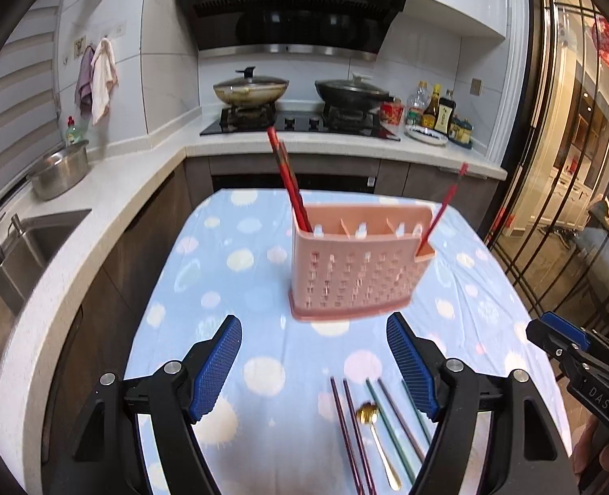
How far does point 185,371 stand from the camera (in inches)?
2.68

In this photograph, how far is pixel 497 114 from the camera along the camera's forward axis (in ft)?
2.504

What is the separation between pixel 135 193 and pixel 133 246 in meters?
0.121

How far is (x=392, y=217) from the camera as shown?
0.309 m

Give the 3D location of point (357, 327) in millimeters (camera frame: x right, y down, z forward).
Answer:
(72, 109, 323)

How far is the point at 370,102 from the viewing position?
2.742ft

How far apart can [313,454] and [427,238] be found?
11.96 inches

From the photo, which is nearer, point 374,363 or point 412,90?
point 374,363

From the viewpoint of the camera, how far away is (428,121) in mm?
1025

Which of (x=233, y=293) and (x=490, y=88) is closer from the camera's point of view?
(x=233, y=293)

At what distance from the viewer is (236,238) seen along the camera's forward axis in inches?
17.55

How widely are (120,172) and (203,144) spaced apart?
28.3 cm

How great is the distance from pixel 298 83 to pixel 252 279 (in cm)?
113.3

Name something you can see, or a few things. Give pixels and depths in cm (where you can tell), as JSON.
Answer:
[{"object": "gold spoon", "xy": [376, 440], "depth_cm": 20.5}, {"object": "blue dotted tablecloth", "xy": [239, 270], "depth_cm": 38.7}, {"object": "single red chopstick", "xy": [443, 207], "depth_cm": 29.9}, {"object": "sink", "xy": [29, 246]}, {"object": "steel bowl", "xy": [59, 175]}, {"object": "pink perforated utensil holder", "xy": [356, 266], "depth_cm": 26.6}]

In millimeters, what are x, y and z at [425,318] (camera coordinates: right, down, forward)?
(183, 108, 335)

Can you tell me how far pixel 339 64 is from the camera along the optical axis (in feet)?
3.322

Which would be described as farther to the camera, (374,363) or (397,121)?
(397,121)

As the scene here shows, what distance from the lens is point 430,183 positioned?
86.2 centimetres
